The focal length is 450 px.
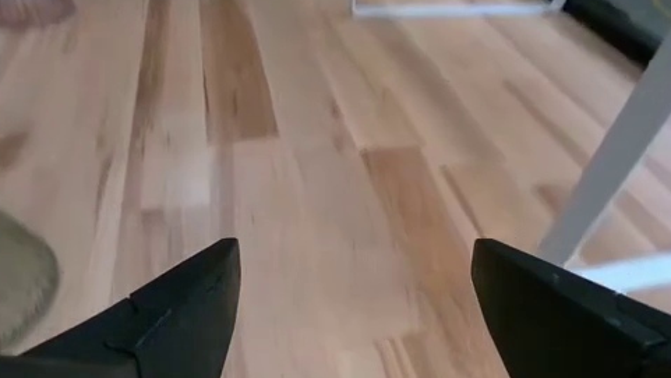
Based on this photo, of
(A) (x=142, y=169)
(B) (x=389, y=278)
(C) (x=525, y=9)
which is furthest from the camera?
(C) (x=525, y=9)

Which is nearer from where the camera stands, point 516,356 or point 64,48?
point 516,356

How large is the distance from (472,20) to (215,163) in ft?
1.009

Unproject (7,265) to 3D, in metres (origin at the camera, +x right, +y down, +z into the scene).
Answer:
(-0.128, 0.030, 0.171)

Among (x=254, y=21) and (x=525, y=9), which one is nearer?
(x=254, y=21)

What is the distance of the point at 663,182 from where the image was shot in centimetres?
28.7

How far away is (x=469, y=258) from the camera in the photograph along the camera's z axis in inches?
9.03

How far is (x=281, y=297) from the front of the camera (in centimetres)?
20.2

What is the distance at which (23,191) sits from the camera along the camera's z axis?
0.748ft

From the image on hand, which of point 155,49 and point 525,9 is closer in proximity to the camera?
point 155,49

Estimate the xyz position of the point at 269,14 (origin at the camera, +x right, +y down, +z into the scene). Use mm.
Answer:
(-60, -159, 405)

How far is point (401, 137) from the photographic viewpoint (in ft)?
0.961

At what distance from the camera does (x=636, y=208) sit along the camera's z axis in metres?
0.269

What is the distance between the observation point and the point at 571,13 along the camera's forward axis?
47.2 cm

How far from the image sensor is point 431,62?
367mm

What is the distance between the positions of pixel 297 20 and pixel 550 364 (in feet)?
1.242

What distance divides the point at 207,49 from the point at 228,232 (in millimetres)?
187

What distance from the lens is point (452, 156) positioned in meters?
0.284

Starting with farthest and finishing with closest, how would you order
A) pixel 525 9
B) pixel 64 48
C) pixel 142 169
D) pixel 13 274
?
pixel 525 9 > pixel 64 48 > pixel 142 169 > pixel 13 274

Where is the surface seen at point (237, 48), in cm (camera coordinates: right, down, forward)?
(-7.8, -11.3, 35.6)

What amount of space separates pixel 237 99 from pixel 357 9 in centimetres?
18.4

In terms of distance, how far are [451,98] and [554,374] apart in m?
0.276

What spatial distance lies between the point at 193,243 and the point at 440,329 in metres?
0.122
